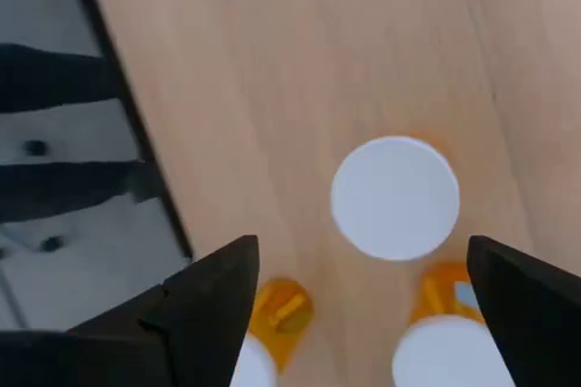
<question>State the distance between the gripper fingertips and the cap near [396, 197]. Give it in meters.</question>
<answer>0.031 m</answer>
